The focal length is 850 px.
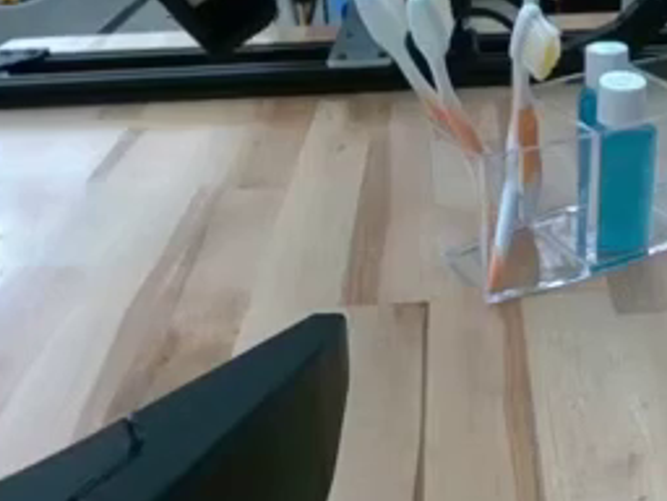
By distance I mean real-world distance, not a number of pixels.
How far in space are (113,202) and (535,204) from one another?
0.836ft

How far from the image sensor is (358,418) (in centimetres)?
34.6

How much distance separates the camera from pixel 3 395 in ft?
1.28

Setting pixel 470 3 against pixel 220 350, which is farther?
pixel 470 3

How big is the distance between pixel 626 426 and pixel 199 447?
0.28 metres

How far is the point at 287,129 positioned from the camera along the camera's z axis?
23.64 inches

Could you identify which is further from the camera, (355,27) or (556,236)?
(355,27)

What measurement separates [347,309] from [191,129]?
0.847 feet

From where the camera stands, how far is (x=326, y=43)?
27.49 inches

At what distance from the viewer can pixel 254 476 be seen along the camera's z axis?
0.271ft

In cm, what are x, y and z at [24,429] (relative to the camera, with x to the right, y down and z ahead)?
(-11.9, 7.0, 37.1)

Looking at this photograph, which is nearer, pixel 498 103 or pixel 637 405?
pixel 637 405

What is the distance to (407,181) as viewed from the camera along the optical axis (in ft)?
1.69

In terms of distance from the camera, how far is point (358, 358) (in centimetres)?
37.6

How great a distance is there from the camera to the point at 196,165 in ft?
1.86

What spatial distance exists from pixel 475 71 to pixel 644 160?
276 mm

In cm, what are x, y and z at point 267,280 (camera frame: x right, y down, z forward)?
(-3.1, 1.4, 44.0)
